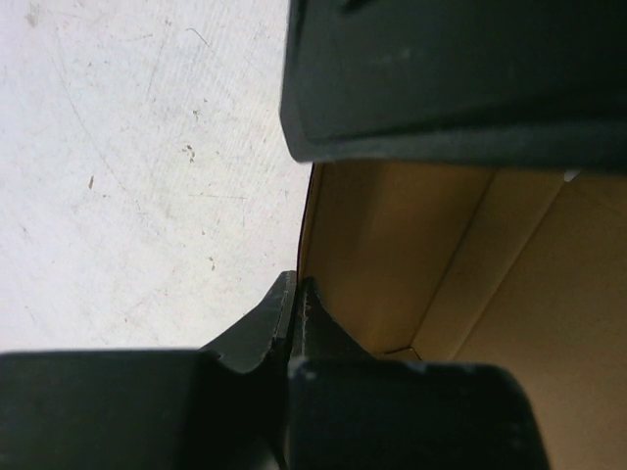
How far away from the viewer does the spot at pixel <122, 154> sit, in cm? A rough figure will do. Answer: I'd estimate 29 centimetres.
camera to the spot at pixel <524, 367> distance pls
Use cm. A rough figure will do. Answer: I'd say 17 centimetres.
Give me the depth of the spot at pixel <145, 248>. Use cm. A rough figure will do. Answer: Somewhere near 30 centimetres.
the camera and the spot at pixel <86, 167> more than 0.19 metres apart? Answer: yes
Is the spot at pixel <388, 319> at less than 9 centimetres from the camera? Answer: no
